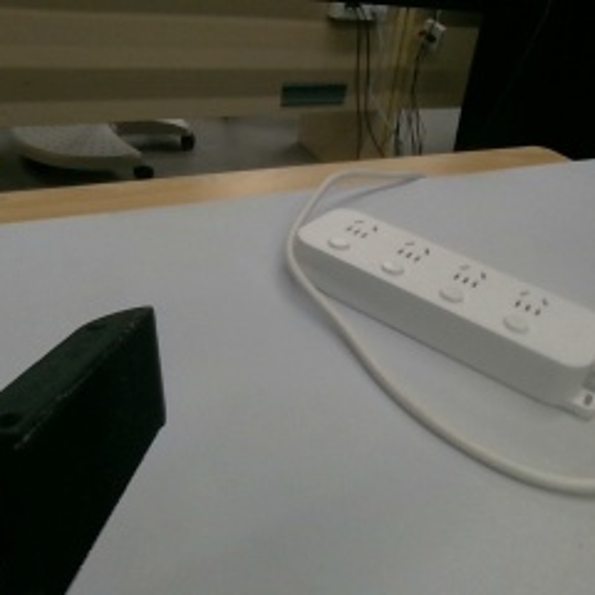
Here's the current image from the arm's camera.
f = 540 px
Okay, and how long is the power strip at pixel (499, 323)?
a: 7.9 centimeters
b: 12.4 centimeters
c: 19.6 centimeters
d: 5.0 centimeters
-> c
